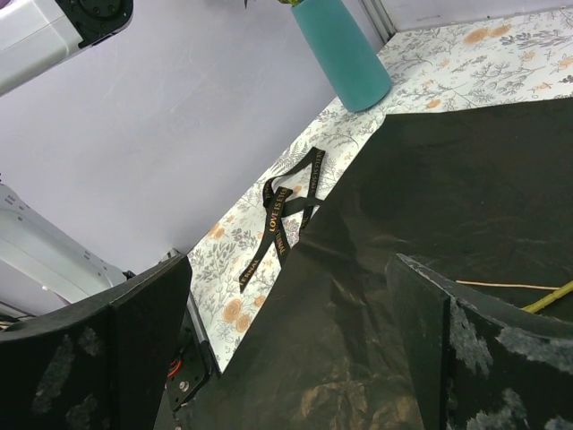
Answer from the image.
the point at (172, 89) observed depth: 27.6 inches
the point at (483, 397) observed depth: 3.0 inches
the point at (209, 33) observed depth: 27.3 inches
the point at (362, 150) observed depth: 22.2 inches
